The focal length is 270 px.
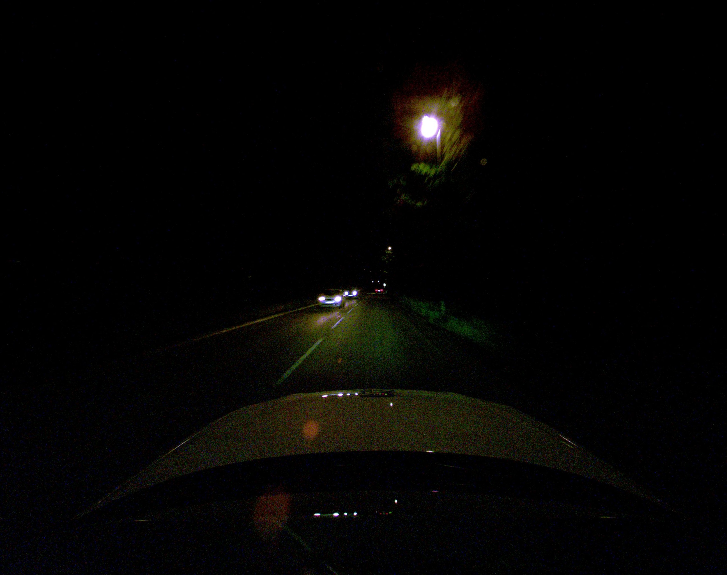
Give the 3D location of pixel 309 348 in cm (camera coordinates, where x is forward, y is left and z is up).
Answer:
(692, 151, -157)

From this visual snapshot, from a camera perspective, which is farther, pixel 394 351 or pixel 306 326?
pixel 306 326

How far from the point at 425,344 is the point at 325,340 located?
9.54 ft

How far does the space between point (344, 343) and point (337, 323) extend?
410 centimetres

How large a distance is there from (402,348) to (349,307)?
48.9 ft

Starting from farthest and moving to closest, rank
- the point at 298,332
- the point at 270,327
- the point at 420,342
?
1. the point at 270,327
2. the point at 298,332
3. the point at 420,342

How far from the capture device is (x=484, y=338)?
595 cm

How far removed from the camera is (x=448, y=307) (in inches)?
504

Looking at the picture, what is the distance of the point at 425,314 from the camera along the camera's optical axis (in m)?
12.4

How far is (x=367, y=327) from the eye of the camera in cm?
1065

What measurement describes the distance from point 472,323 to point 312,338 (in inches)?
183

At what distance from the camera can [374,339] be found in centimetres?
808

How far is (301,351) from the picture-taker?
6.63 meters

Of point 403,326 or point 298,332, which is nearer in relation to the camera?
point 298,332

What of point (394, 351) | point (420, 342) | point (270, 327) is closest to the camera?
point (394, 351)

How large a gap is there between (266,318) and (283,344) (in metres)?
6.55

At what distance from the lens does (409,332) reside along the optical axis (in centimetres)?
926

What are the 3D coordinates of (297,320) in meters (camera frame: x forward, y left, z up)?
(13.16, 3.44, -1.63)

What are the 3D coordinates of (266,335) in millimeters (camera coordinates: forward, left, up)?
(8985, 3361, -1615)

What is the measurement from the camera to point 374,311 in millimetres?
17271

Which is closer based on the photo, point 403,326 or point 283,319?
point 403,326

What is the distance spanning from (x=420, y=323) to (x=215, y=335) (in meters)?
7.69

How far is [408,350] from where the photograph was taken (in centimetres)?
656
